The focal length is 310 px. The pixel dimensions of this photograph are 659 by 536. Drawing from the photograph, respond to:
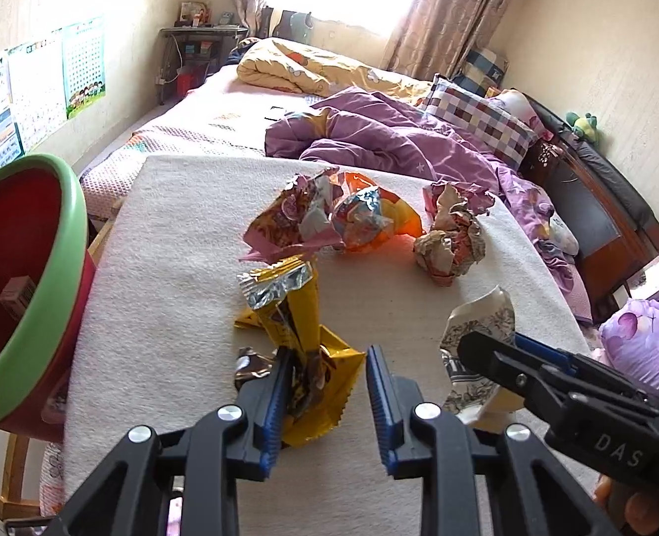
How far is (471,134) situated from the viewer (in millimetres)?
1422

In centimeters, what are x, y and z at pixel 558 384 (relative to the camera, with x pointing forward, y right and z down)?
(8.7, 8.8, 4.4)

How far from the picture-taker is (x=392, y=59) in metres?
2.21

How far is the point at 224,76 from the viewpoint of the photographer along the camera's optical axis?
1.48 meters

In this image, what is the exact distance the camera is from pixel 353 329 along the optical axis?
22.6 centimetres

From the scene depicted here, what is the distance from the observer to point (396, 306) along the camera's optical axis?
9.91 inches

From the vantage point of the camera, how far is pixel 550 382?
0.09m

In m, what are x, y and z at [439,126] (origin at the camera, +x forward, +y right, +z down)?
(1.275, 0.518, -0.674)

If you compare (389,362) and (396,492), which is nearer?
(396,492)

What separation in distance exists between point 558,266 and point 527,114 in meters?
1.13

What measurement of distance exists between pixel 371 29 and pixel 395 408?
291.8cm

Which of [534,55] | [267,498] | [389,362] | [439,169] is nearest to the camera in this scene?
[267,498]

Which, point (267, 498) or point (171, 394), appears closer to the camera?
point (267, 498)

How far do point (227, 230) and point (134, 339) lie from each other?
0.12 meters

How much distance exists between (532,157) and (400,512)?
6.488 feet

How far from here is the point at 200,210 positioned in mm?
268

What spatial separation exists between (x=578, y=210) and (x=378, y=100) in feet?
3.75

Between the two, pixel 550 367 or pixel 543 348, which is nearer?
pixel 550 367

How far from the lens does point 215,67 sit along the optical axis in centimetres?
216.0

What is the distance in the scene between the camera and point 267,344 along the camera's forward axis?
20.1 cm

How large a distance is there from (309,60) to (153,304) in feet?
5.91

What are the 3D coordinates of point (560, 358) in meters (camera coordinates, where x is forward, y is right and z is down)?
(0.132, 0.132, 0.050)

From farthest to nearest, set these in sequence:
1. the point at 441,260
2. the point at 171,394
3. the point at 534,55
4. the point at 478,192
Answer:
the point at 534,55
the point at 478,192
the point at 441,260
the point at 171,394
